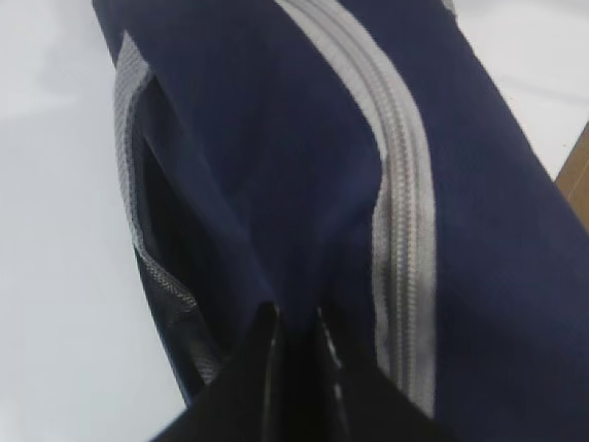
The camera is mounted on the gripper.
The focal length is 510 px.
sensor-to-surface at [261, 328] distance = 10.1 centimeters.
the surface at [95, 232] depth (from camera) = 37.6 centimeters.
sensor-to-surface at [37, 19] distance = 43.1 centimeters.
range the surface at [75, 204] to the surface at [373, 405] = 35.6 centimeters.
